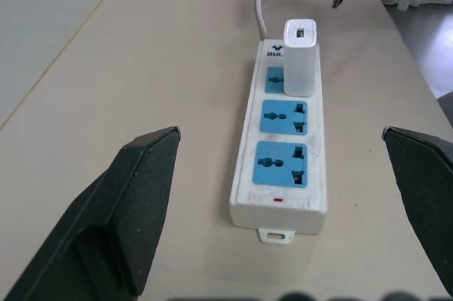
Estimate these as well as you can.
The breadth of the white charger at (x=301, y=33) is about 0.023 meters.
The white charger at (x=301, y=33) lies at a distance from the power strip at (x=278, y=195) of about 0.118 meters.
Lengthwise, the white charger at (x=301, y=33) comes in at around 0.058 meters.
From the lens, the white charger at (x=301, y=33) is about 0.227 meters away.
